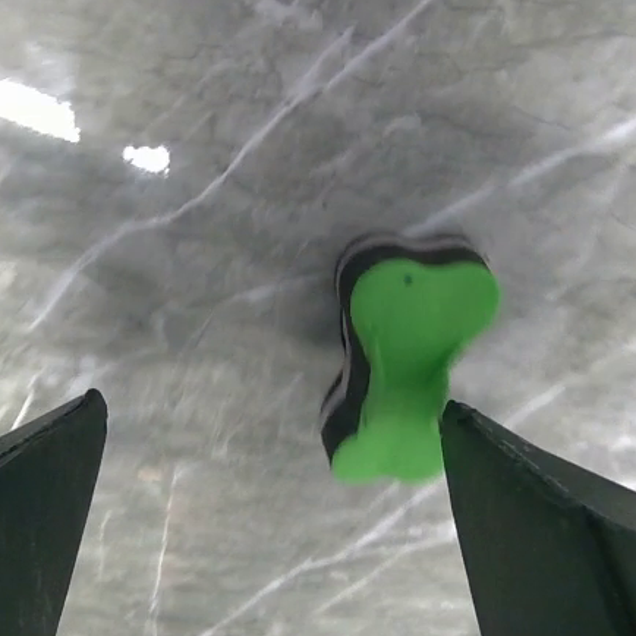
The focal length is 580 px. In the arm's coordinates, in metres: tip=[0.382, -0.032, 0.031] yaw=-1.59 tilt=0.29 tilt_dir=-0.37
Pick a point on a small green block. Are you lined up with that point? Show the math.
Small green block: pixel (409, 362)
Spot straight below the gripper: (269, 360)
Gap right in the picture ≈ 0.035 m
Gap up in the picture ≈ 0.012 m
Picture right, in the arm's axes = (cos(yaw), sin(yaw)) = (cos(-1.59), sin(-1.59)) = (-0.019, -1.000)
Picture up, in the arm's axes = (-sin(yaw), cos(yaw)) = (1.000, -0.019)
Move = gap right * picture right + gap up * picture up = 0.035 * (-0.019, -1.000) + 0.012 * (1.000, -0.019) = (0.011, -0.035) m
New position = tip + move = (0.382, -0.032) + (0.011, -0.035) = (0.393, -0.067) m
Length of the move = sqrt(0.011^2 + (-0.035)^2) = 0.037 m
Lined up (within 0.02 m)? 0.037 >= 0.02, so no
